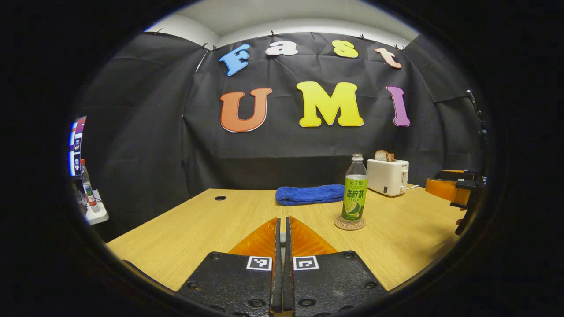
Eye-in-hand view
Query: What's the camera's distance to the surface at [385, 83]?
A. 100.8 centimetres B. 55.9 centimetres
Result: B. 55.9 centimetres
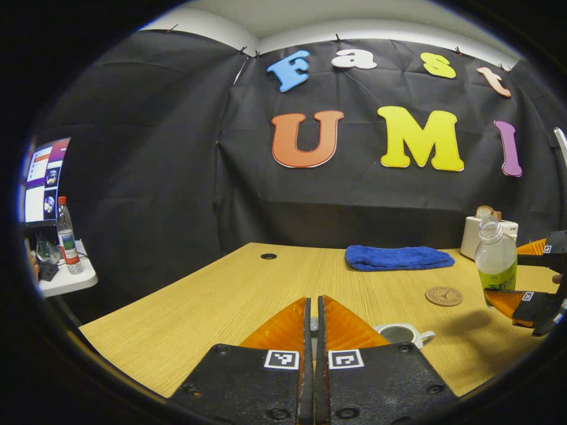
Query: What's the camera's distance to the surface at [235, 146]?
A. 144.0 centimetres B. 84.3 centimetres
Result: B. 84.3 centimetres
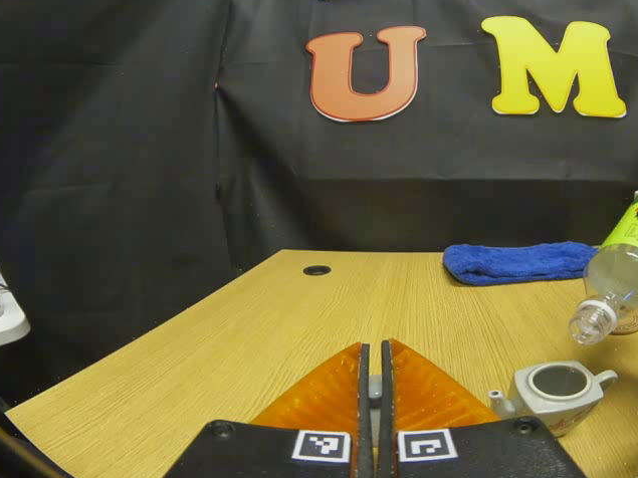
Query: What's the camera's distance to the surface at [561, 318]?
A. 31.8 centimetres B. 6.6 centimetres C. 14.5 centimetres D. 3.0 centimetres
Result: A. 31.8 centimetres
